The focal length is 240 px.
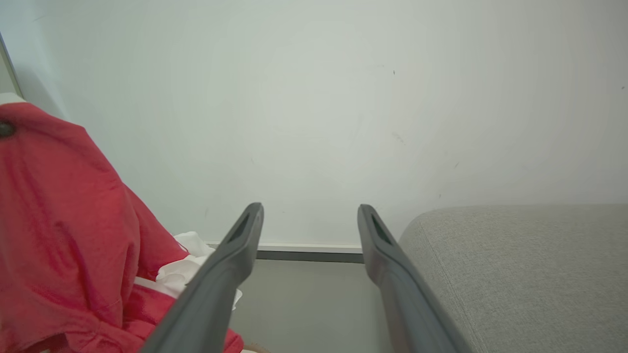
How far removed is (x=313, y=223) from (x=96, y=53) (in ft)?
2.597

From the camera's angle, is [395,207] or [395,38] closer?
[395,38]

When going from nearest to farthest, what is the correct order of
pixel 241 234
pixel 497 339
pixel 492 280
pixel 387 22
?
1. pixel 241 234
2. pixel 497 339
3. pixel 492 280
4. pixel 387 22

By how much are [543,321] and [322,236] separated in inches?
23.72

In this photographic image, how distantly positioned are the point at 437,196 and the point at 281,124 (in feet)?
1.588

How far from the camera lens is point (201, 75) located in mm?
633

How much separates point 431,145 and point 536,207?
28.4 centimetres

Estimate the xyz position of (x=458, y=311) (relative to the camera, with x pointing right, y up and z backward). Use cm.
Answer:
(17.2, -13.7, -27.8)

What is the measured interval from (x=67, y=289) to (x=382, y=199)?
2.184 ft

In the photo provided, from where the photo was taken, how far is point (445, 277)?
12.76 inches

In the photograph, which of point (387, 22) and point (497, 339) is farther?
point (387, 22)

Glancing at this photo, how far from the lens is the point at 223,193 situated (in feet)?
2.552

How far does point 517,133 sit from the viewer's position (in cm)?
57.9

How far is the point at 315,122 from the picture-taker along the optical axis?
64.3 centimetres

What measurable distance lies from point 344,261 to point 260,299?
29.2cm

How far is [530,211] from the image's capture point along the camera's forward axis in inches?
15.17

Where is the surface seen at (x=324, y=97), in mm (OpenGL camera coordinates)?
(30, 251, -613)

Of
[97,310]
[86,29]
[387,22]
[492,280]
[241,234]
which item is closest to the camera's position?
[241,234]

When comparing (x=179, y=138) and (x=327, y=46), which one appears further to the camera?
(x=179, y=138)

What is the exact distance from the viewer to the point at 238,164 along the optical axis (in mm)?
726

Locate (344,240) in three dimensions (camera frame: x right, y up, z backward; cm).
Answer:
(10.2, -14.6, -78.7)

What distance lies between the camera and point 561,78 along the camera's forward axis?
20.24 inches

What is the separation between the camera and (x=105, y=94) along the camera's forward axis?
69.0 centimetres
